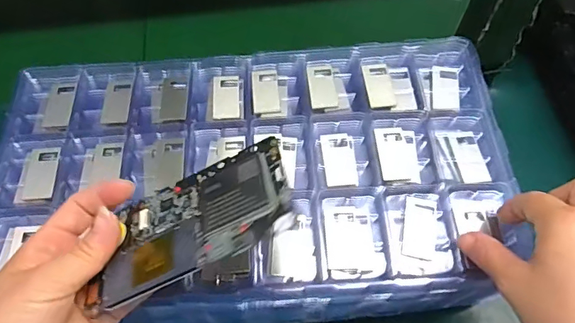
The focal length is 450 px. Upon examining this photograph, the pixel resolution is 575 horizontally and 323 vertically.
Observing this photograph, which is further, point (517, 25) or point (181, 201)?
point (517, 25)

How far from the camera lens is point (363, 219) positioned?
0.320 m

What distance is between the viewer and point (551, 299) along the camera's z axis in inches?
9.14

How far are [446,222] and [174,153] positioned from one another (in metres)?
0.208

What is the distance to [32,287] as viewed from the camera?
0.223 metres

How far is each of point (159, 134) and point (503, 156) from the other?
0.266 m

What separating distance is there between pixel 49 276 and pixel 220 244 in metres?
0.090

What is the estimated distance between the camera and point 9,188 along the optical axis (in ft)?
1.079

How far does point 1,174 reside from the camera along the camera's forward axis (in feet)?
1.082

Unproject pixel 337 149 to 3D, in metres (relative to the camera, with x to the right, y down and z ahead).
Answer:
(0.039, -0.009, 0.346)

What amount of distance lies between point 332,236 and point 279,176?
9.3cm

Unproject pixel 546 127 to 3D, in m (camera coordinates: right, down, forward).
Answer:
(0.280, -0.037, 0.488)

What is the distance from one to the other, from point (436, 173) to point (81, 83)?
298 mm

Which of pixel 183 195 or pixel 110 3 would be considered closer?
pixel 183 195

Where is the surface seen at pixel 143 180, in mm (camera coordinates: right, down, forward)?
(-108, 14, 331)

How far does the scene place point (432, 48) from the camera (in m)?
0.387

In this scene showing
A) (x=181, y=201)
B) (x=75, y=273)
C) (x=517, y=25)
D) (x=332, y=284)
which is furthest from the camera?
(x=517, y=25)

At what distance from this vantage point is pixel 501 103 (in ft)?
1.698

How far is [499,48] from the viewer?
447 mm

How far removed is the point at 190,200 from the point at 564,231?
0.670 ft

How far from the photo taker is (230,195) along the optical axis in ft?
0.792

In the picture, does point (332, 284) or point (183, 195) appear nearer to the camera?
point (183, 195)

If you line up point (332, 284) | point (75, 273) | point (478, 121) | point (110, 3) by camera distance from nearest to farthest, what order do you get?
point (75, 273), point (332, 284), point (478, 121), point (110, 3)
